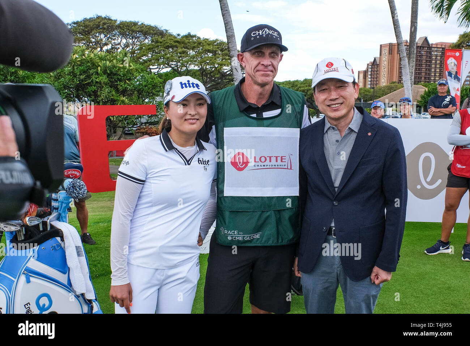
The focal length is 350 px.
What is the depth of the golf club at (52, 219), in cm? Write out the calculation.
Opposite edges: (59, 212), (47, 228)
Real size ≈ 14.1 cm
Size in pixels = √((59 - 47)² + (228 - 212)²) = 20 px
Depth = focal length · real size / size in pixels = 350 · 14.1 / 20 = 246.8 cm
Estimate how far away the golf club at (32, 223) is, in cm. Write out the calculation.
Opposite edges: (24, 219), (42, 226)
Real size ≈ 12.5 cm
Size in pixels = √((42 - 24)² + (226 - 219)²) = 19 px
Depth = focal length · real size / size in pixels = 350 · 12.5 / 19 = 230.3 cm
